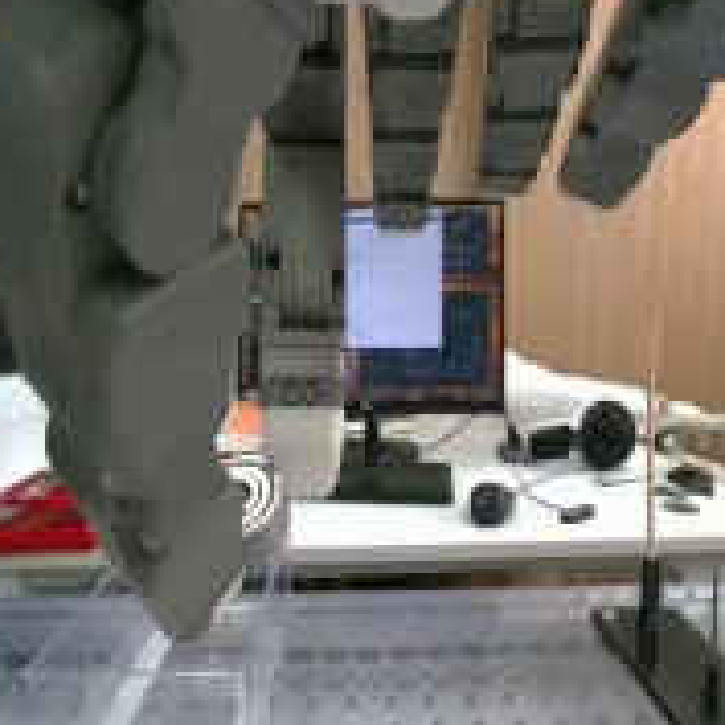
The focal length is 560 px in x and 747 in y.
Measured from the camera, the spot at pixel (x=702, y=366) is 271.1 centimeters away.
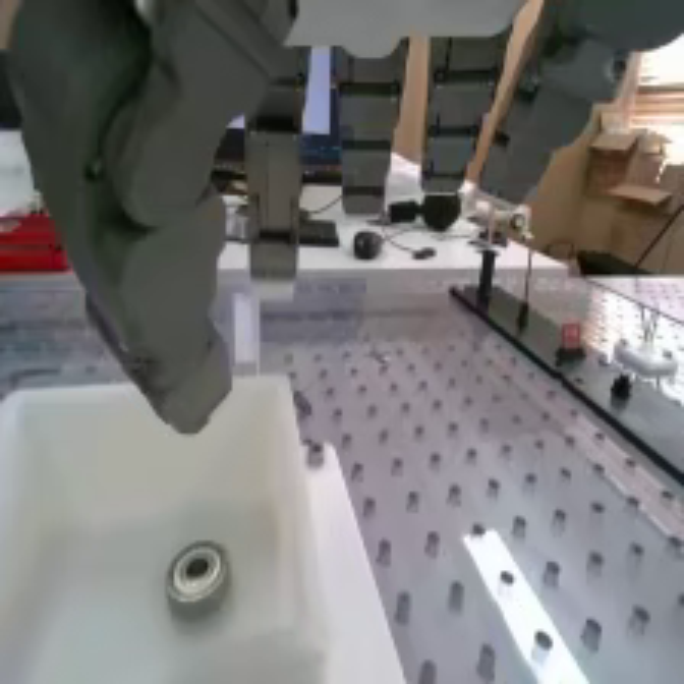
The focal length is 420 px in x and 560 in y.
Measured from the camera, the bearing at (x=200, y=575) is 16.9 centimeters away.
